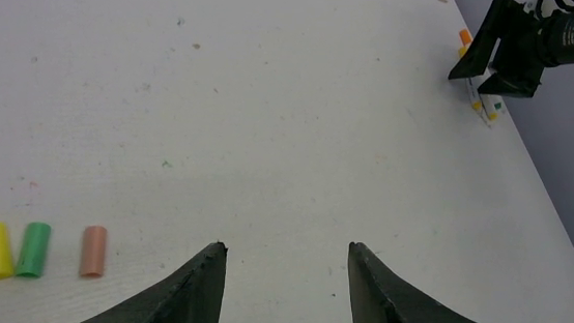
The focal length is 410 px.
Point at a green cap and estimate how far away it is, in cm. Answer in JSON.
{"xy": [37, 232], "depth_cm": 23.1}
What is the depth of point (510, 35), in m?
0.506
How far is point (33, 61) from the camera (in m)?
0.277
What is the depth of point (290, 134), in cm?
38.2
